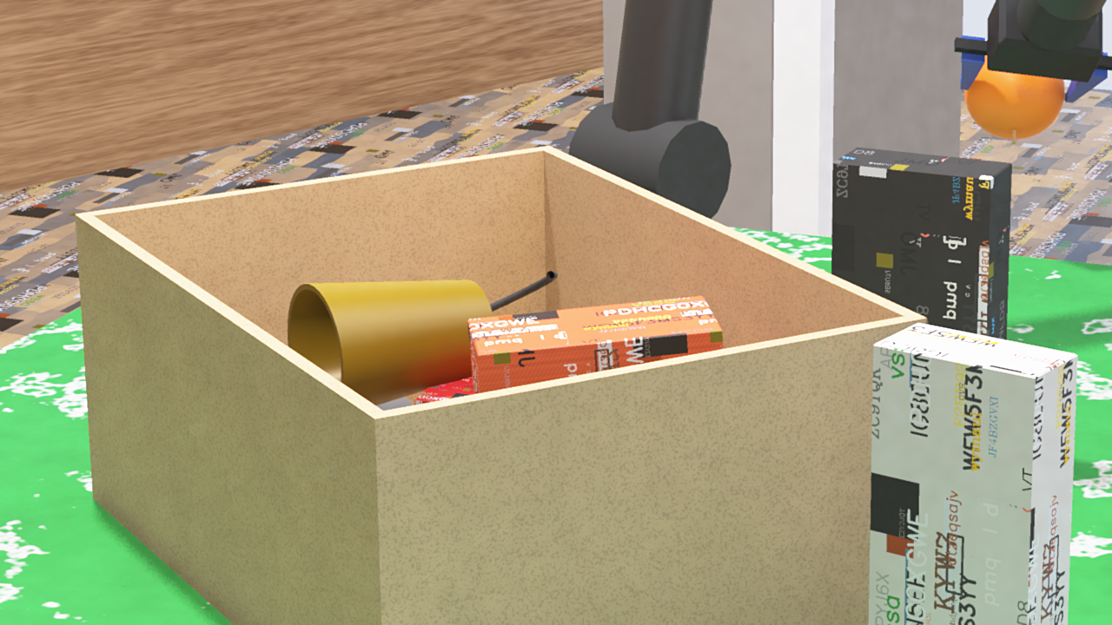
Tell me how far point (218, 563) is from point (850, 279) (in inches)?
16.83

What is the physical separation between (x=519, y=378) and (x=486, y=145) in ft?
13.606

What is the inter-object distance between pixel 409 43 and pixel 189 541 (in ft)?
14.187

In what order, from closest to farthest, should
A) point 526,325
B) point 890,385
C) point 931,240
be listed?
point 890,385 → point 526,325 → point 931,240

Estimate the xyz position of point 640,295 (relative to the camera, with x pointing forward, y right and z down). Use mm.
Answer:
(1790, 49, -10)

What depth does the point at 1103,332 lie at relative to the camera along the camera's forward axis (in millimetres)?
2072

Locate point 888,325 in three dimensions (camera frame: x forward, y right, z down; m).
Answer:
(1.534, 0.163, 0.007)

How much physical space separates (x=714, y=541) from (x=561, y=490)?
0.094 meters

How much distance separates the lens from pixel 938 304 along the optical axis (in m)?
1.804

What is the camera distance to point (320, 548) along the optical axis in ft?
4.903

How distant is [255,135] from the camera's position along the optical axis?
5.746 m

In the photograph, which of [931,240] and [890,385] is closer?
[890,385]

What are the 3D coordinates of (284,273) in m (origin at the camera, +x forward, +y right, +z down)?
(1.811, -0.157, -0.023)

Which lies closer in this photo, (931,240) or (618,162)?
(931,240)

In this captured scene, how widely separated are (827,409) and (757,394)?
0.043 m

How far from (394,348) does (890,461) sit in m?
0.298

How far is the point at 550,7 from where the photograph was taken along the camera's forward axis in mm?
6151

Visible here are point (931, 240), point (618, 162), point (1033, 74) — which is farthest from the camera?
point (1033, 74)

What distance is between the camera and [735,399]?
1.502 m

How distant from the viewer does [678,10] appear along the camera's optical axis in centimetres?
192.8

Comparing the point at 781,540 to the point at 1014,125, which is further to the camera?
the point at 1014,125

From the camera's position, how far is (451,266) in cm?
186.3

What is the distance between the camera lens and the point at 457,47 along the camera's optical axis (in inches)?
236.88
